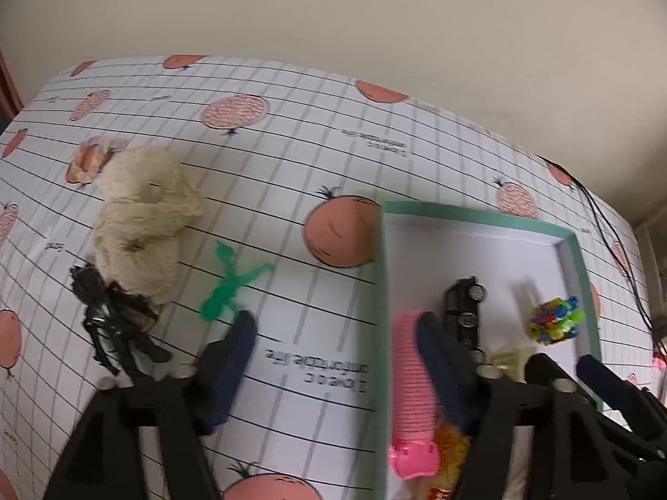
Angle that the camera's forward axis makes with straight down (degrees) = 26 deg
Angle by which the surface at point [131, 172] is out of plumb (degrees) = 55 deg
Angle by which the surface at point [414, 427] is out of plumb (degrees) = 83 deg
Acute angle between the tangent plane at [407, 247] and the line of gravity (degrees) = 89 deg
